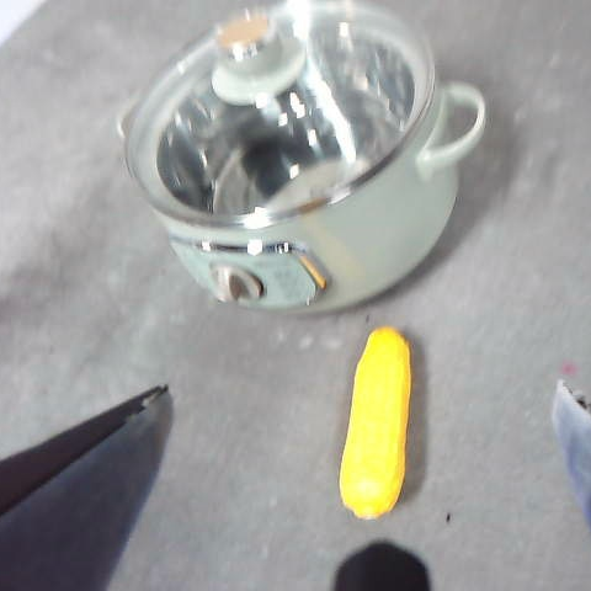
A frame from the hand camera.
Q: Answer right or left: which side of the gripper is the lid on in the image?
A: left
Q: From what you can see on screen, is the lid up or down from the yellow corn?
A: up
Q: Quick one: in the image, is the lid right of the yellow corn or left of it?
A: left
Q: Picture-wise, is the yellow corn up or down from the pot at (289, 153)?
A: down
